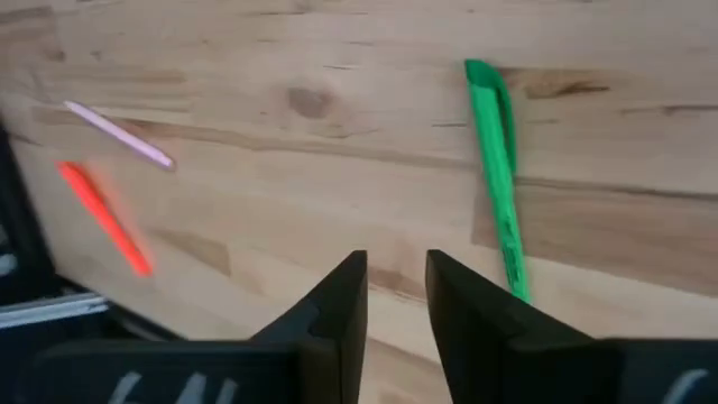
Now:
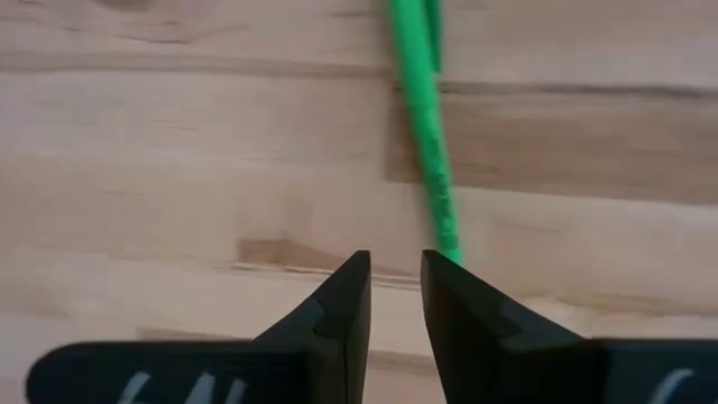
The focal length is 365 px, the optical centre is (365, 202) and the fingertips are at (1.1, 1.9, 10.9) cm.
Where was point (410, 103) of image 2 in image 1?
[490, 192]
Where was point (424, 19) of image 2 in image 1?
[500, 131]
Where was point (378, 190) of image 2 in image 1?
[467, 250]
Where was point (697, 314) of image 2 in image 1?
out of view
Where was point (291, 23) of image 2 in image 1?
[411, 129]
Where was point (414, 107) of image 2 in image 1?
[493, 195]
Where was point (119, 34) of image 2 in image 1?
[307, 131]
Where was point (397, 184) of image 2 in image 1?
[480, 247]
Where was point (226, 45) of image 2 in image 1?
[369, 141]
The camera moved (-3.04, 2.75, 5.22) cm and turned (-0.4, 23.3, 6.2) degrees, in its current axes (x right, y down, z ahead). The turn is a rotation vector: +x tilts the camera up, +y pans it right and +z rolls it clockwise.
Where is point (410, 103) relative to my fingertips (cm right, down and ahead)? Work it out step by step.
In image 1: (490, 192)
Lens distortion: small
With the camera's turn undone = (490, 192) rotated by (0.4, -23.3, -6.2) degrees = (335, 185)
Disparity in y = 185 - 103 = 82 px
Pixels from centre = 185 - 202 = -17 px
Depth = (focal length · move down - pixels from centre · move ahead) / disparity = (365 · 2.75 - (-17) · 5.22) / 82 = (1003.75 - (-88.74)) / 82 = 1092.49 / 82 = 13.3 cm
Right of the camera = (x - centre x) · depth / focal length = (410 - 365) · 13.3 / 365 = 1.6 cm
Down from the camera = (y - centre y) · depth / focal length = (103 - 202) · 13.3 / 365 = -3.6 cm
From the fingertips = (right, down, depth) - fingertips = (1.6, -3.6, 13.3) - (1.1, 1.9, 10.9) = (0.5, -5.5, 2.4) cm
Between the fingers? no
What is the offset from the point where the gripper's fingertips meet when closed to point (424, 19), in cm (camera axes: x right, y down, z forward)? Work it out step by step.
In image 1: (500, 131)
Lens distortion: small
With the camera's turn undone = (500, 131) rotated by (0.4, -23.3, -6.2) degrees = (338, 127)
Disparity in y = 127 - 19 = 108 px
Pixels from centre = 127 - 202 = -75 px
Depth = (focal length · move down - pixels from centre · move ahead) / disparity = (365 · 2.75 - (-75) · 5.22) / 108 = (1003.75 - (-391.5)) / 108 = 1395.25 / 108 = 12.9 cm
Right of the camera = (x - centre x) · depth / focal length = (424 - 365) · 12.9 / 365 = 2.1 cm
Down from the camera = (y - centre y) · depth / focal length = (19 - 202) · 12.9 / 365 = -6.5 cm
From the fingertips = (right, down, depth) - fingertips = (2.1, -6.5, 12.9) - (1.1, 1.9, 10.9) = (1.0, -8.4, 2.0) cm
Between the fingers? no
